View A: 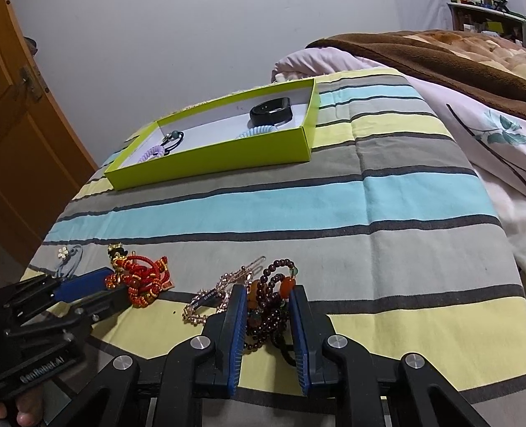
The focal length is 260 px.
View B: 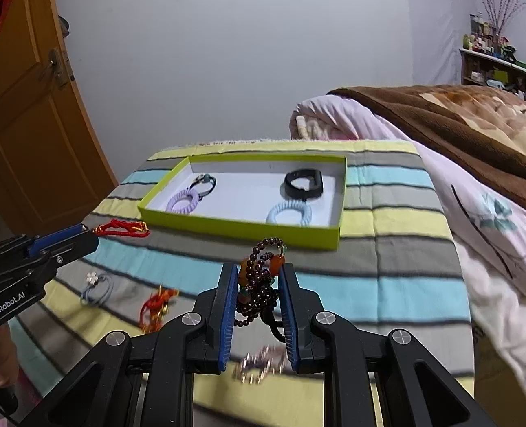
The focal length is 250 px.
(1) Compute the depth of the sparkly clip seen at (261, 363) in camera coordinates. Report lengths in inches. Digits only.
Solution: 7.1
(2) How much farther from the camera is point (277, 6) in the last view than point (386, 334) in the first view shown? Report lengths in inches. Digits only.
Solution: 35.4
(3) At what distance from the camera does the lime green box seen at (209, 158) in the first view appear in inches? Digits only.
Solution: 9.7
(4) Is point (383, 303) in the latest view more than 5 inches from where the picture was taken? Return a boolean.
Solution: True
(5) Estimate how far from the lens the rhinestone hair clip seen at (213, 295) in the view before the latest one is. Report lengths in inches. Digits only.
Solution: 6.0
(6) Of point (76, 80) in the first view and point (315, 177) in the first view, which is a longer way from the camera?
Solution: point (76, 80) in the first view
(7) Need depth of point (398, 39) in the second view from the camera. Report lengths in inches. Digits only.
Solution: 47.8
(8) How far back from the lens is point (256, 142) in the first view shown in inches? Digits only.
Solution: 8.7
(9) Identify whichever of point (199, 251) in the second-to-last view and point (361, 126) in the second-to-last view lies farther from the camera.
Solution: point (361, 126) in the second-to-last view
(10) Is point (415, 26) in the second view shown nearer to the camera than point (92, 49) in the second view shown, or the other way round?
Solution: point (92, 49) in the second view shown
